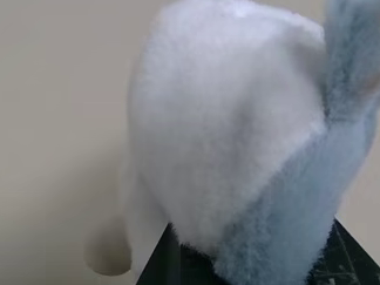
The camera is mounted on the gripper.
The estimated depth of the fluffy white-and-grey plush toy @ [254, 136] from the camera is 2.5 inches.
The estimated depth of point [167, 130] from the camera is 3.0 inches.
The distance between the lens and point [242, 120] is 2.5 inches.
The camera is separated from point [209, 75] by 2.9 inches.
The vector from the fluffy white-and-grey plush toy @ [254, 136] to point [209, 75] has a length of 0.6 inches.
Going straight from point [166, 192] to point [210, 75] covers 0.8 inches.
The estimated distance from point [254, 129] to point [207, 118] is 0.3 inches.
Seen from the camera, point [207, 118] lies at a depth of 2.7 inches.
